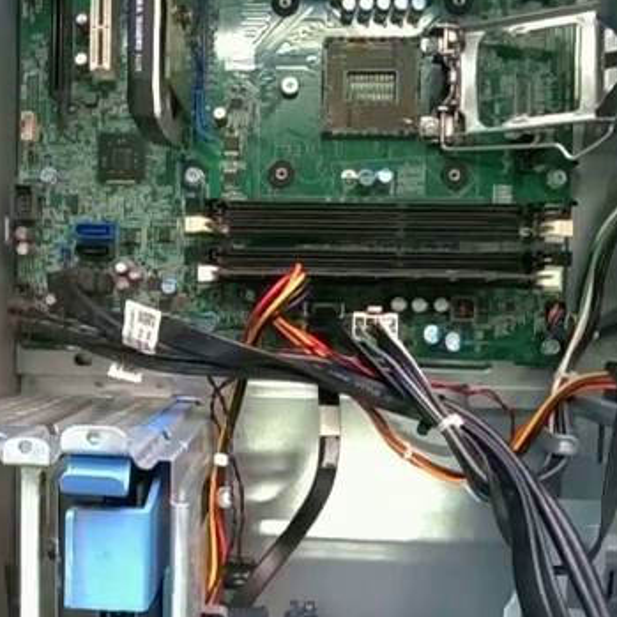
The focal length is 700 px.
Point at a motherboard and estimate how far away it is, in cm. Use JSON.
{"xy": [345, 96], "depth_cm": 30.4}
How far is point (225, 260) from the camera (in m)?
0.300
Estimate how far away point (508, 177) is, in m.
0.301
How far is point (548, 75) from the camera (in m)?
0.296
